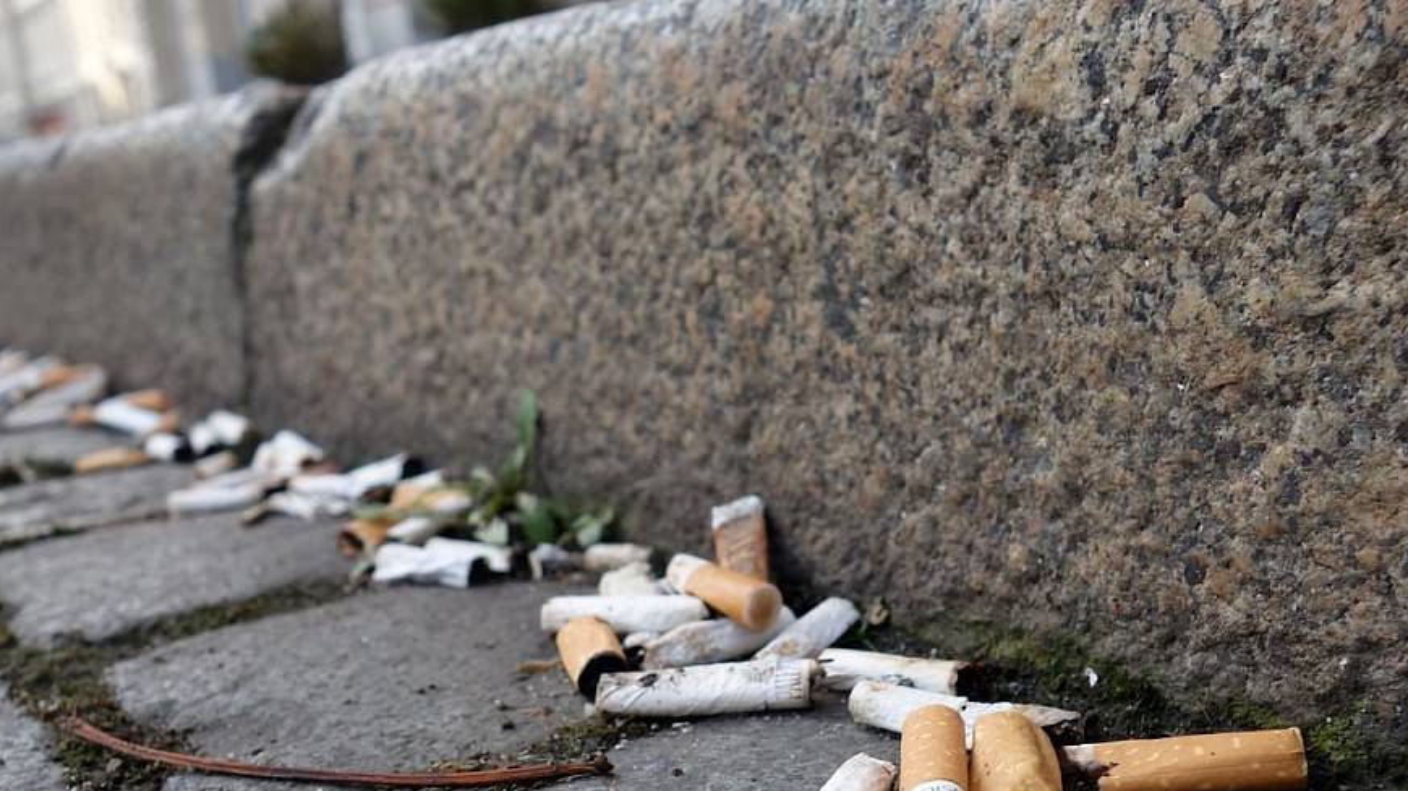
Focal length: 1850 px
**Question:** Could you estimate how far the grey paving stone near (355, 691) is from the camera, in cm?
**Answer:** around 29.0 centimetres

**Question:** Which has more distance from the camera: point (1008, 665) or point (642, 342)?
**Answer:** point (642, 342)

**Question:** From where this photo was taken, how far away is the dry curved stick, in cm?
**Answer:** around 25.4 centimetres

